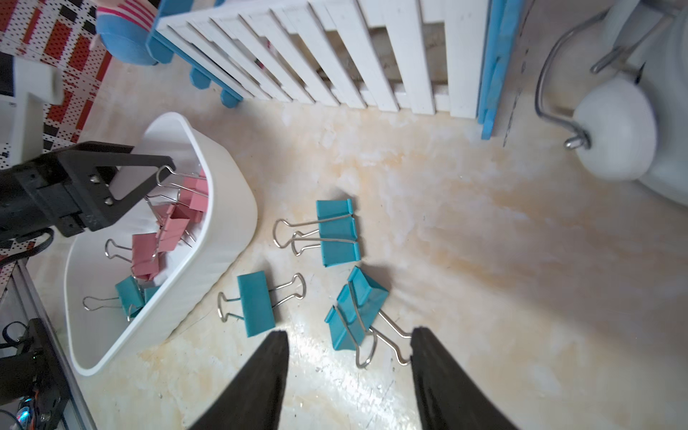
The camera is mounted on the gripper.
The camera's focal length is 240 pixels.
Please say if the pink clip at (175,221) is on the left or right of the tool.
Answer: Left
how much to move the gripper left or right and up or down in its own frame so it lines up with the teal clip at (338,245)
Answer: 0.3in left, 0.9in down
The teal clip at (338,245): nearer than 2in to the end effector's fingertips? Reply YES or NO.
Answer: NO
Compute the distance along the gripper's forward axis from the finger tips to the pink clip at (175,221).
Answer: Approximately 6.6in
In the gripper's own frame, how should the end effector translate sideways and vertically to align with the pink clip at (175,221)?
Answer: 7.5in left, 1.6in down
